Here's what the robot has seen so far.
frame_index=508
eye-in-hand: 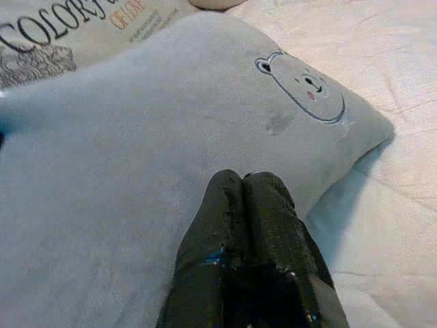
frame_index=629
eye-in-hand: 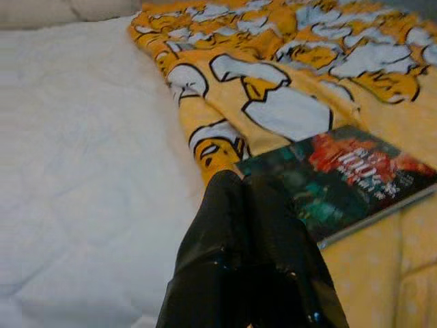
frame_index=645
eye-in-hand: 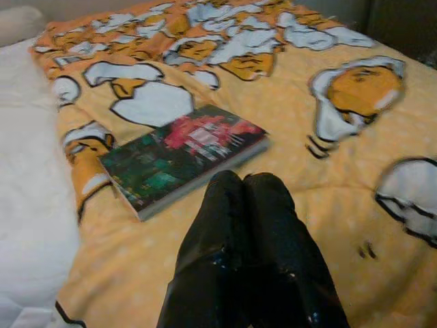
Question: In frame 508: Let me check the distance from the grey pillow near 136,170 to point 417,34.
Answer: 0.467 metres.

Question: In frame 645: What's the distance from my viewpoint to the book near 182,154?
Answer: 0.357 metres.

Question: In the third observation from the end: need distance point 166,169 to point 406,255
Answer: 0.217 metres.

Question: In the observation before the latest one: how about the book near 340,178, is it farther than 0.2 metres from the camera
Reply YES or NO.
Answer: YES.

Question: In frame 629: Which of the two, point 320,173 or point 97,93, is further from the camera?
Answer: Point 97,93.

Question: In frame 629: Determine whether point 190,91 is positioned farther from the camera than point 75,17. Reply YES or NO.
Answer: NO.

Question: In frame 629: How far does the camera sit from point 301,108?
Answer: 0.404 metres.

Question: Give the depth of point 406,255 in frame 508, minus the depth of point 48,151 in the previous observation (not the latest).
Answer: -0.229 metres.

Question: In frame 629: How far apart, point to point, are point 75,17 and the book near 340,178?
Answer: 1.221 metres.

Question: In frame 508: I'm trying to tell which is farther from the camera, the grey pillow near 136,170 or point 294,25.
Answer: Point 294,25.

